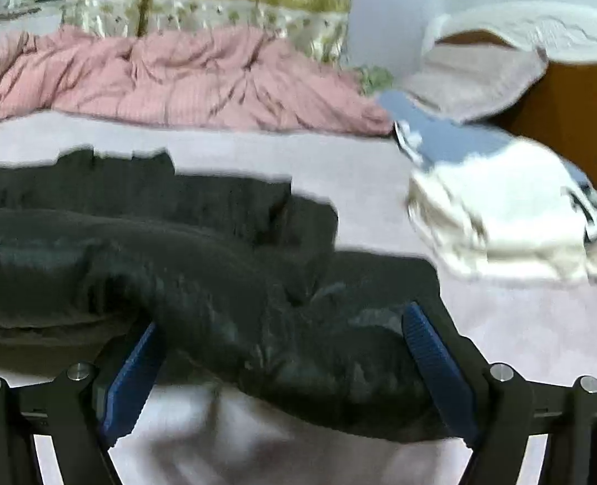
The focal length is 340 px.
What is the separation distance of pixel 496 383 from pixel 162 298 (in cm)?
9.3

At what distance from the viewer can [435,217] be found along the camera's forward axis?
1.334 feet

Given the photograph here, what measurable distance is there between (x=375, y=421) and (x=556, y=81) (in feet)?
3.317

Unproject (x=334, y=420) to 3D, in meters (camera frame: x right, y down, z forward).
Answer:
(0.011, 0.057, 0.097)

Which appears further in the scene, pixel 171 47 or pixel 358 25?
pixel 358 25

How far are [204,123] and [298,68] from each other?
0.281m

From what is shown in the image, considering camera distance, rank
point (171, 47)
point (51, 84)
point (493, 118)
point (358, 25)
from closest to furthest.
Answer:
point (51, 84) → point (171, 47) → point (493, 118) → point (358, 25)

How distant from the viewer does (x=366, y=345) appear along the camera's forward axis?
108 millimetres

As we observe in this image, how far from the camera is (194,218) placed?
0.292 m

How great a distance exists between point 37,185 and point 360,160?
1.791ft

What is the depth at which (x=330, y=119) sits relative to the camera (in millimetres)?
715

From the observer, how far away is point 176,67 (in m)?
0.765

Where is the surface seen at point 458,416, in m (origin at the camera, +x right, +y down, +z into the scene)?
(0.039, 0.044, 0.070)

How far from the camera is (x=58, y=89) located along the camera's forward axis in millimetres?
624

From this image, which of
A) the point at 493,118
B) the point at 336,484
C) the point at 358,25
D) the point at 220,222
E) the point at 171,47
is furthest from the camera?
the point at 358,25

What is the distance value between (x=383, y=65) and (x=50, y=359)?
1620mm

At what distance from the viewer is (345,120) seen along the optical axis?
0.712 meters

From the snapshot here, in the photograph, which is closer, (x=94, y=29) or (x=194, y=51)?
(x=194, y=51)

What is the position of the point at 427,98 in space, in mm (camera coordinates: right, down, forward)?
(358, -386, 830)

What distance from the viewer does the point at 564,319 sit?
29.0 cm

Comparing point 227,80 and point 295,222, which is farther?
point 227,80

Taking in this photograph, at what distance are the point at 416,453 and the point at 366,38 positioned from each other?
1.563 meters

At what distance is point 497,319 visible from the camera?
29.0 centimetres
